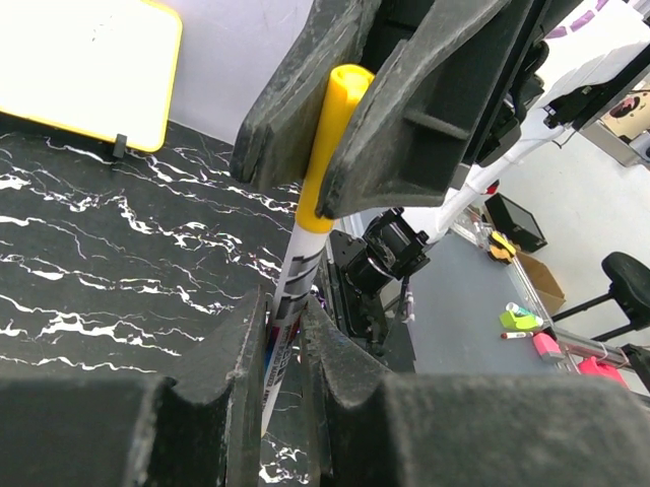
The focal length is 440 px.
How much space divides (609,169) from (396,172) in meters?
2.884

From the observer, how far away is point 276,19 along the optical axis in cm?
64.4

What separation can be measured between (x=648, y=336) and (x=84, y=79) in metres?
2.359

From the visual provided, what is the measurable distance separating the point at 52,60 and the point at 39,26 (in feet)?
0.136

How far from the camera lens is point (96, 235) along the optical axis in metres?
0.470

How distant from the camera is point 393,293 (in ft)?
2.258

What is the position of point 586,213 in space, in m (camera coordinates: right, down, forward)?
(1.455, -0.167, 2.562)

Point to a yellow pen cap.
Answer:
(328, 143)

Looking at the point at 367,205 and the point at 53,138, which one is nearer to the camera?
the point at 367,205

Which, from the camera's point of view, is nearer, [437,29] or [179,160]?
[437,29]

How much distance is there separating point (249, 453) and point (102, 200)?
1.630ft

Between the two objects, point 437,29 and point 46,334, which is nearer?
point 437,29

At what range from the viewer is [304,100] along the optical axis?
0.091 meters

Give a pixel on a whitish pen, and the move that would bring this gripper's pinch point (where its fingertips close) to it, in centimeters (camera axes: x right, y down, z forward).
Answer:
(301, 268), offset (0.8, -1.3, -3.0)

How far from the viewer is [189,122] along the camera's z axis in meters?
0.702

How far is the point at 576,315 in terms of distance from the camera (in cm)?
225.2

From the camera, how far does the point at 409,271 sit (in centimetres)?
57.8

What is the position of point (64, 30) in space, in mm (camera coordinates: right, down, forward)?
(-323, -265, 518)

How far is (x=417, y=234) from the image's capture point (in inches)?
21.86
